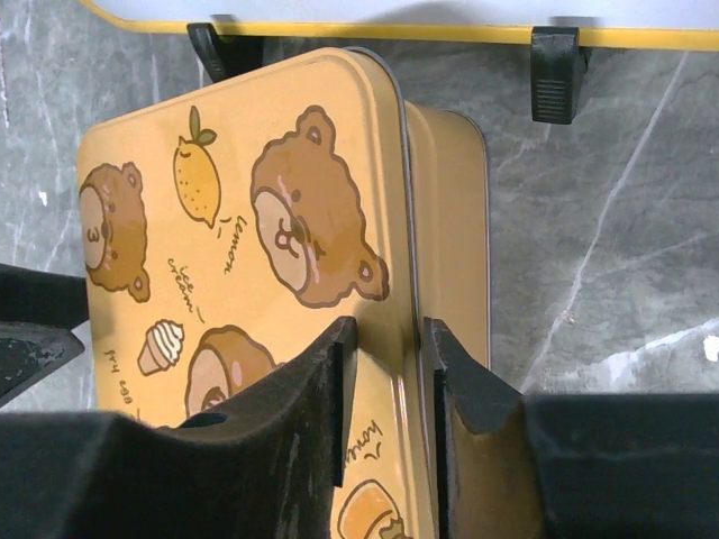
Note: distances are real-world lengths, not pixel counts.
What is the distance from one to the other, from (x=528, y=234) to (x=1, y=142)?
16.86 inches

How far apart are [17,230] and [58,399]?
14.6 cm

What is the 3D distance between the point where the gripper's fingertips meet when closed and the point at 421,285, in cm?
1.7

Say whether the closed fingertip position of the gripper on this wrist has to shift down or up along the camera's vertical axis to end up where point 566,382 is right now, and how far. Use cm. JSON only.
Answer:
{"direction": "down", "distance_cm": 2.7}

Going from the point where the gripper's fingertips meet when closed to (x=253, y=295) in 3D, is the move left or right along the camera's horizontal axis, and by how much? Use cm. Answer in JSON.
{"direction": "left", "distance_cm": 4.9}

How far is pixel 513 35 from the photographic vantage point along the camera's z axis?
0.489 feet

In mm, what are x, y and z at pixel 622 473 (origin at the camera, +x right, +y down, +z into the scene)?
(17, 13, 30)

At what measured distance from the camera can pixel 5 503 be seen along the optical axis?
3.3cm

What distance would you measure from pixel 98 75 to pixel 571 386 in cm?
33.2

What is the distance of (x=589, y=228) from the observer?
0.17m

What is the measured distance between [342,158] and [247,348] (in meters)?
0.08

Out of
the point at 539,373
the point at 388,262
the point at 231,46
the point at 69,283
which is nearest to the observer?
the point at 388,262

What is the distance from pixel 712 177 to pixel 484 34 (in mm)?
87

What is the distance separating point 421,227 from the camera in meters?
0.15

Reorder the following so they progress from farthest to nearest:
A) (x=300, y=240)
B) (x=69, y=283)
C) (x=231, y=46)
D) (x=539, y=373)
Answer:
(x=69, y=283), (x=231, y=46), (x=539, y=373), (x=300, y=240)

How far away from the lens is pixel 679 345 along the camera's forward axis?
0.16 m

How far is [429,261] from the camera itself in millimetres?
157

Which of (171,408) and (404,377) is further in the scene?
(171,408)

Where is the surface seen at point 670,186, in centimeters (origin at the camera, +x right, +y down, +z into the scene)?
(10.4, -2.8, 15.2)

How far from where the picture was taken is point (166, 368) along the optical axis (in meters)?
0.22

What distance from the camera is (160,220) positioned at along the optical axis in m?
0.21

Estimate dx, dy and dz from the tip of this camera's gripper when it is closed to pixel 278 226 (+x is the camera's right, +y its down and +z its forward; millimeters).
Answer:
(-38, -33, 24)

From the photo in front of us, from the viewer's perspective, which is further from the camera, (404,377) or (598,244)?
(598,244)

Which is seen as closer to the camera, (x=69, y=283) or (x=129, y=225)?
(x=129, y=225)

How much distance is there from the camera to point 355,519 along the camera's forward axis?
16.4cm

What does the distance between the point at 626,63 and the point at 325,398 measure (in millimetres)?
145

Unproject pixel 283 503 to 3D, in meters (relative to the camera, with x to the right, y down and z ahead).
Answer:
(-0.010, 0.031, 0.067)
